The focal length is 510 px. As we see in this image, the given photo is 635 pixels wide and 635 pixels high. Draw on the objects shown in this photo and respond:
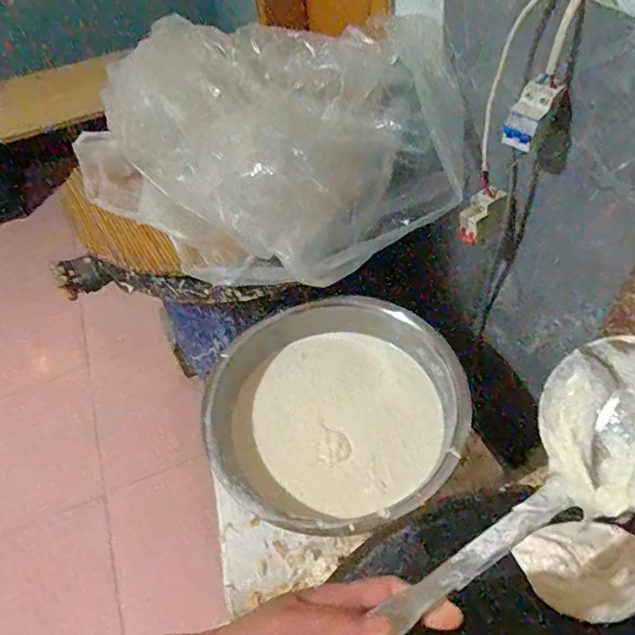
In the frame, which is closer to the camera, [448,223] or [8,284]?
[448,223]

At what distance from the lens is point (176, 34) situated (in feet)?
2.543

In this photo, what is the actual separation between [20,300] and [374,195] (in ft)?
2.106

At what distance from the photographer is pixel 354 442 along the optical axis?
78.3cm

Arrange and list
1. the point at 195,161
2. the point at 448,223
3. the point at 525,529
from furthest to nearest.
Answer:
the point at 195,161 → the point at 448,223 → the point at 525,529

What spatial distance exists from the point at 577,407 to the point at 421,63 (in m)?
0.611

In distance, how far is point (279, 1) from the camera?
0.768 m

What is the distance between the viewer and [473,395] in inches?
28.84

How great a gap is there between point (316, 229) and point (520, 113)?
1.163 feet

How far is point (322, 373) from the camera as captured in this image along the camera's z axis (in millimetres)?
830

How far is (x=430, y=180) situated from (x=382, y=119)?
13.3 cm

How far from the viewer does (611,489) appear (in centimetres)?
32.7

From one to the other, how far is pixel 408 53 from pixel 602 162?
0.358 m

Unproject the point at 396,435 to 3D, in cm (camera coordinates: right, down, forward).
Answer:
(12.2, 18.2, 77.7)

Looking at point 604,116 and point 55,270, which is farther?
point 55,270

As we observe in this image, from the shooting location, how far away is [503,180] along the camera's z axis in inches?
27.52

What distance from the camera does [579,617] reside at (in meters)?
0.433

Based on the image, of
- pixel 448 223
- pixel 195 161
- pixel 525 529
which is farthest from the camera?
pixel 195 161

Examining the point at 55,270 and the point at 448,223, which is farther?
the point at 55,270

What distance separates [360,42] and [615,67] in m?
0.428

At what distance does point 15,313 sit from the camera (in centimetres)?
91.0

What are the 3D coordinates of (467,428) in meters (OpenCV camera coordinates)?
(0.210, 0.156, 0.707)

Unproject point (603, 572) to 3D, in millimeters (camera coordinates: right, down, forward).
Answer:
(247, 220, 437)
